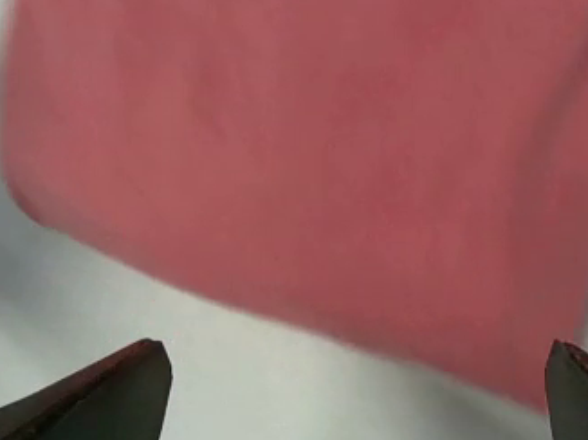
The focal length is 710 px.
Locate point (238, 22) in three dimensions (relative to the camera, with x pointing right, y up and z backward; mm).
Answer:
(-17, 65, -244)

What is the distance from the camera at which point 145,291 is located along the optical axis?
0.308 metres

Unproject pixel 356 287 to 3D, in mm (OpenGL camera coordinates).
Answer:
(19, -21, -216)

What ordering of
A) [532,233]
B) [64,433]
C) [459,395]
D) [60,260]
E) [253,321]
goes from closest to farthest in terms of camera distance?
[64,433] → [532,233] → [459,395] → [253,321] → [60,260]

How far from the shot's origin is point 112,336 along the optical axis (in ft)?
1.054

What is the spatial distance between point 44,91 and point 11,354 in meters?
0.145

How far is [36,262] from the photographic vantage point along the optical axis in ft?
1.149

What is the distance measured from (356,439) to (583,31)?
6.06 inches

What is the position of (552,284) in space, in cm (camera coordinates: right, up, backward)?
(7.4, -1.8, -19.5)

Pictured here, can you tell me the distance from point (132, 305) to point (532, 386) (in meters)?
0.180

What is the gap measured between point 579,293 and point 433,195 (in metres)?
0.051

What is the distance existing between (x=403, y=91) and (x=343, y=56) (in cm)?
2.3

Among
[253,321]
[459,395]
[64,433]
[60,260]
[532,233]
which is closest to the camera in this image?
[64,433]

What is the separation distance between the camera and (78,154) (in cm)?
27.9

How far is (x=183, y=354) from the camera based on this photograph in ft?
0.973

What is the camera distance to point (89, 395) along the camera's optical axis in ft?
0.371

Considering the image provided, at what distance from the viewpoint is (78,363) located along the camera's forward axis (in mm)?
336

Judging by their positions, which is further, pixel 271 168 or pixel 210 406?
pixel 210 406

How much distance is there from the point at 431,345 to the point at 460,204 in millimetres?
43

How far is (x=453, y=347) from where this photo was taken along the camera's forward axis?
0.672 ft

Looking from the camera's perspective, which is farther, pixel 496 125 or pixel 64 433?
pixel 496 125

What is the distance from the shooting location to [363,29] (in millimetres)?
218

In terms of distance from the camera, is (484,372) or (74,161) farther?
(74,161)
